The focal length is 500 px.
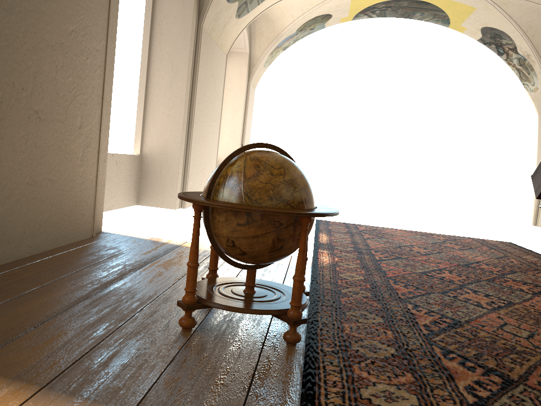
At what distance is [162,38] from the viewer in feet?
36.1

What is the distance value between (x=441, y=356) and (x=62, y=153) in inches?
183

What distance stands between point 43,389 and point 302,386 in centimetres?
141

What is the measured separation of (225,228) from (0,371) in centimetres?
165

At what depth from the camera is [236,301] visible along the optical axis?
3710 mm

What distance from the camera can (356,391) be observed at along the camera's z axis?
2.90 meters

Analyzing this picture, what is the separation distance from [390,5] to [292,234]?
17137mm

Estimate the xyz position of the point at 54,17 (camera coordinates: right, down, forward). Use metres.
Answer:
(-2.34, -2.01, 5.41)

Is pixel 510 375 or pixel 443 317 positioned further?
pixel 443 317

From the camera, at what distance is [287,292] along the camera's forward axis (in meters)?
4.13

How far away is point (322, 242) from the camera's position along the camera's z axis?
8599 millimetres

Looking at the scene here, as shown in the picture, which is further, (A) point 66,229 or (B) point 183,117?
(B) point 183,117

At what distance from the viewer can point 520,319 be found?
4938 millimetres

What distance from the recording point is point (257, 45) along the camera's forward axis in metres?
18.6

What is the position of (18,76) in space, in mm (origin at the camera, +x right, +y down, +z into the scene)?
(-2470, -1239, 4890)

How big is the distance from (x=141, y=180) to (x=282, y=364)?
28.6 feet

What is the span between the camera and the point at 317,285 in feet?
17.7

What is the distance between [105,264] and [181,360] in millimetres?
2638

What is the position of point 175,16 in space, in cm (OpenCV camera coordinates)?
(-208, -408, 1094)

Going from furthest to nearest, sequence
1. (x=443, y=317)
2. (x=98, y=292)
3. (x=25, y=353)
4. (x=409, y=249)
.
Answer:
(x=409, y=249)
(x=443, y=317)
(x=98, y=292)
(x=25, y=353)

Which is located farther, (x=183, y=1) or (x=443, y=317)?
(x=183, y=1)

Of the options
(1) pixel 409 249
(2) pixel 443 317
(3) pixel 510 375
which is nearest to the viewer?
(3) pixel 510 375

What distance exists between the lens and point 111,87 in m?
7.20
